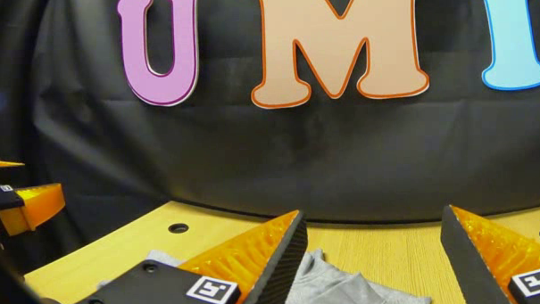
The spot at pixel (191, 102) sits 0.63 meters from the camera.
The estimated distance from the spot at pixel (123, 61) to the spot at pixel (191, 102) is 0.23 meters.
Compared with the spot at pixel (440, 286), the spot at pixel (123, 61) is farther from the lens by 0.25 meters.
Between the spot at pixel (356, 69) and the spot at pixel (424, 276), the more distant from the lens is the spot at pixel (356, 69).
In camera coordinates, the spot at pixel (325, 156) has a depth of 0.60 meters.
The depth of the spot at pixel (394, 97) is 0.52 meters.
